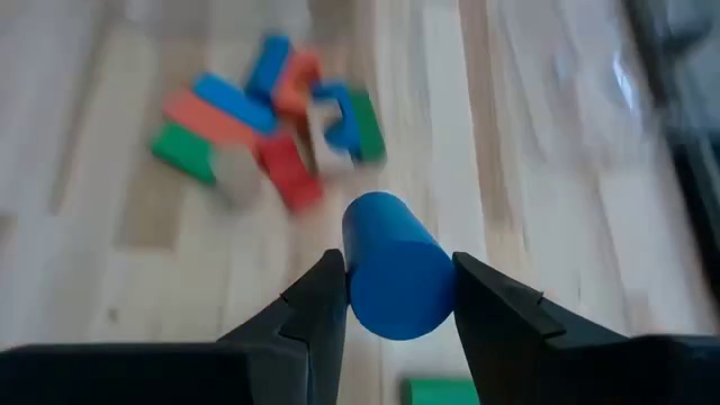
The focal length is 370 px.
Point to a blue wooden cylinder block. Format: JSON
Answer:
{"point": [393, 279]}
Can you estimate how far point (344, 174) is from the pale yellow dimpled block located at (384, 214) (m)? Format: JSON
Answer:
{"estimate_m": null}
